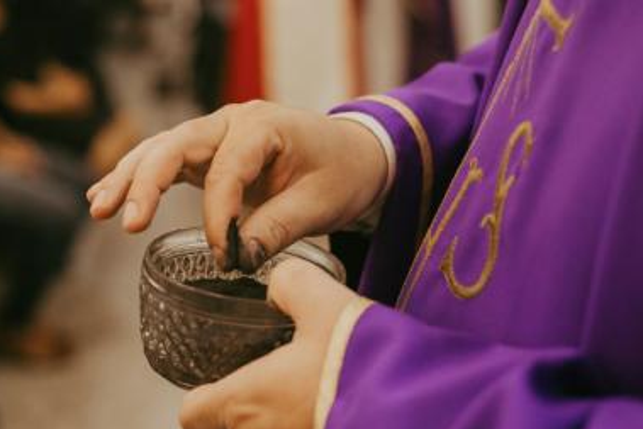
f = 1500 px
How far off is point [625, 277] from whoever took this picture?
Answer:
729 mm.
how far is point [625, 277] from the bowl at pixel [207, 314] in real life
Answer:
221 mm.
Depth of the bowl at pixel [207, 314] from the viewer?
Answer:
805 mm.
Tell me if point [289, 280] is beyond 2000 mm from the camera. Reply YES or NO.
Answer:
NO.
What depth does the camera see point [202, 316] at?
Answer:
807 mm.
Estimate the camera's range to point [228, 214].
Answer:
830 mm.
